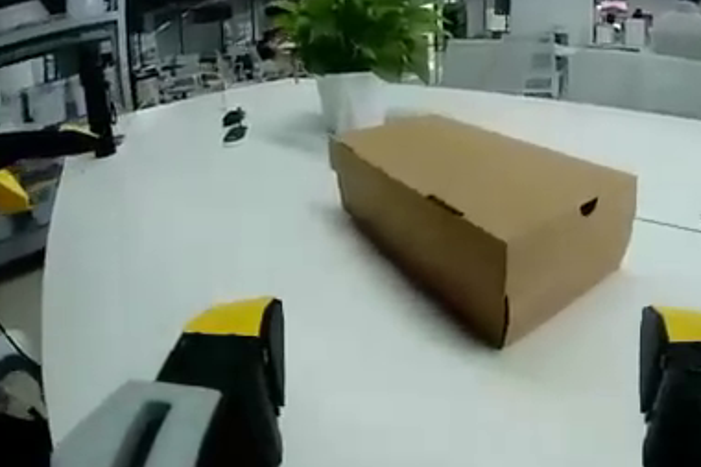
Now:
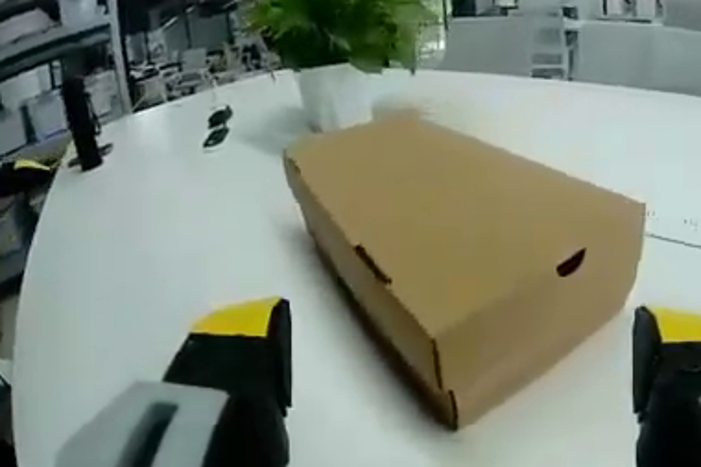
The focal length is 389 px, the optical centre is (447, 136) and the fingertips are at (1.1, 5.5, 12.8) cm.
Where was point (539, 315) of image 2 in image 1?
[566, 247]
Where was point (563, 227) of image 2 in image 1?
[579, 187]
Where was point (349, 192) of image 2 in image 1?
[405, 165]
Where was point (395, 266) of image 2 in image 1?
[461, 207]
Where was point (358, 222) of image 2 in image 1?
[421, 182]
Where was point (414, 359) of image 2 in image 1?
[471, 280]
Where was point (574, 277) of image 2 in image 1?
[590, 220]
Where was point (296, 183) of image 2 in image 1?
[343, 163]
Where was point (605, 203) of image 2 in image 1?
[608, 174]
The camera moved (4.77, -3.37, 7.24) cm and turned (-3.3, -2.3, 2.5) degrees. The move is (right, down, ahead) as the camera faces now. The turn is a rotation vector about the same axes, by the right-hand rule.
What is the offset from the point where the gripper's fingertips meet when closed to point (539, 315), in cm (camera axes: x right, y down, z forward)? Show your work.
Same point in image 1: (566, 247)
Lens distortion: too large to triangulate
Depth by eye ≈ 17.8 cm
Right of the camera ≈ 4.6 cm
Down from the camera ≈ 9.0 cm
From the fingertips = (right, down, depth) - fingertips = (4.6, 9.0, 17.8) - (1.1, 5.5, 12.8) = (3.5, 3.5, 5.0) cm
Between the fingers? no
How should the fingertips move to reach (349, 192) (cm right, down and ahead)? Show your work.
Same point in image 1: (405, 165)
Lens distortion: small
Without the rotation = (405, 165) rotated by (3.3, 2.3, -2.5) degrees = (422, 144)
Parallax in x = 422 - 349 = 73 px
Pixels from centre = 422 - 447 = -25 px
Depth = (focal length · move right - pixels from centre · move ahead) / parallax = (389 · 4.77 - (-25) · 7.24) / 73 = (1855.53 - (-181)) / 73 = 2036.53 / 73 = 27.9 cm
Right of the camera ≈ -7.3 cm
Down from the camera ≈ 4.2 cm
From the fingertips = (right, down, depth) - fingertips = (-7.3, 4.2, 27.9) - (1.1, 5.5, 12.8) = (-8.4, -1.3, 15.1) cm
Between the fingers? no
